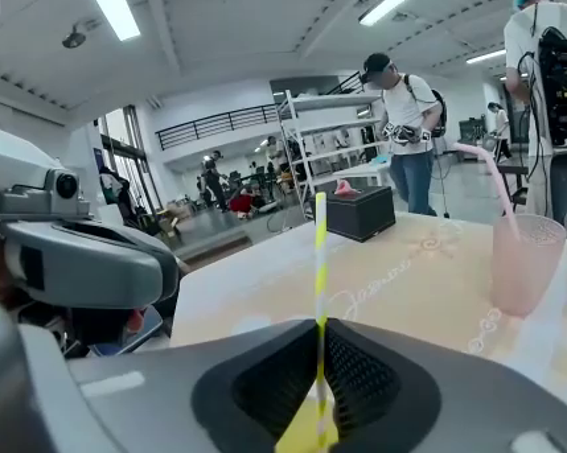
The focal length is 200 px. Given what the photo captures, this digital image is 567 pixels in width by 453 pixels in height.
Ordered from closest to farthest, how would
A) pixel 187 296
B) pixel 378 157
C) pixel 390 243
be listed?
pixel 390 243, pixel 187 296, pixel 378 157

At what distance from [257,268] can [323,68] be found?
13.829ft

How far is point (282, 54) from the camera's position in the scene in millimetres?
2931

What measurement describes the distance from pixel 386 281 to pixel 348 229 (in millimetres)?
183

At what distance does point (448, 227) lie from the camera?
13.14 inches

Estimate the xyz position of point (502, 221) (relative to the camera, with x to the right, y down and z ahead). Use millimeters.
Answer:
(232, -6, 138)

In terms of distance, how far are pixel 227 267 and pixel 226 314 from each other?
0.195 meters

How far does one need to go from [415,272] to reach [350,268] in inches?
4.45

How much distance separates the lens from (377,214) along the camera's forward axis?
1.352ft

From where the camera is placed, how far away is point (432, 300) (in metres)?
0.203

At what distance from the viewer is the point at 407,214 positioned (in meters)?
0.460

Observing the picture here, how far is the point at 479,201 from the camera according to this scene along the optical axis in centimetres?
191.7

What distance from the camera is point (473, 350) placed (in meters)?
0.123

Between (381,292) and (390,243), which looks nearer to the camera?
(381,292)

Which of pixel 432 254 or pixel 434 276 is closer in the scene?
pixel 434 276

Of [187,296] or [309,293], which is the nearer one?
[309,293]

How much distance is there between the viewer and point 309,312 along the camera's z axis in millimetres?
279

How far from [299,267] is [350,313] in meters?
0.178

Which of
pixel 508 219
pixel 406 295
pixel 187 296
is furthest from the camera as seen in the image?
pixel 187 296

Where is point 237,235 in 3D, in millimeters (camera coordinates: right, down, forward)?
(-764, 151, 3336)

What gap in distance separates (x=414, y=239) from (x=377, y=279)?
141mm

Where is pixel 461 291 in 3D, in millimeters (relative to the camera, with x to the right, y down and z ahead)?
(229, 87, 192)

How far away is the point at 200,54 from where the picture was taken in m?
2.375
